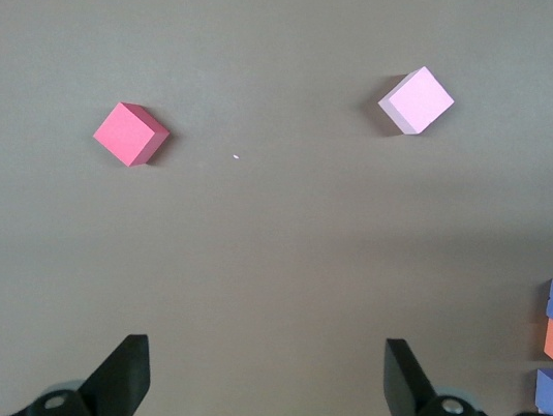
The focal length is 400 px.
Guess how far the red block at <130, 134> is from the lens.
52.9 centimeters

closest to cam between the loose pink block at <417, 100> and the surface at <197, 382>?
The loose pink block at <417, 100>

Quick one: the surface at <522, 49> or the surface at <341, 361>, which is farther out from the camera?
The surface at <341, 361>

How far is the loose pink block at <417, 100> from the red block at <130, 134>?
37.0 centimeters

How far from the surface at <255, 413> is the surface at <197, 382>?
10.7 centimeters

